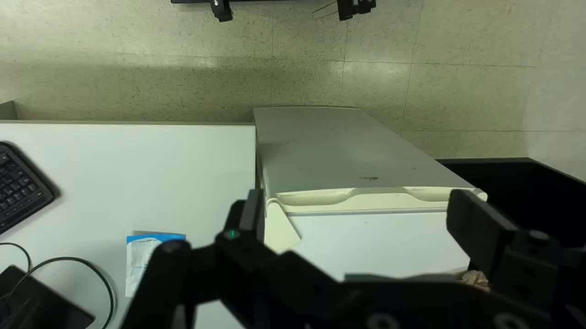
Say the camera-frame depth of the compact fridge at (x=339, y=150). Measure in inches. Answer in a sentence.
The compact fridge at (x=339, y=150) appears at a camera distance of 36.3in.

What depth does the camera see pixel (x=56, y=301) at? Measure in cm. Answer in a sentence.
Pixel (x=56, y=301) has a depth from the camera of 87.0cm.

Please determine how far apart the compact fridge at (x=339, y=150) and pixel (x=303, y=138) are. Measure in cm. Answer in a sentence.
Measured point to point, the compact fridge at (x=339, y=150) and pixel (x=303, y=138) are 14.9cm apart.

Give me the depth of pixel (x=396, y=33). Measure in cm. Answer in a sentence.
The distance between the lens and pixel (x=396, y=33) is 138.2cm.

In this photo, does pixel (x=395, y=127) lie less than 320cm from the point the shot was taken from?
yes

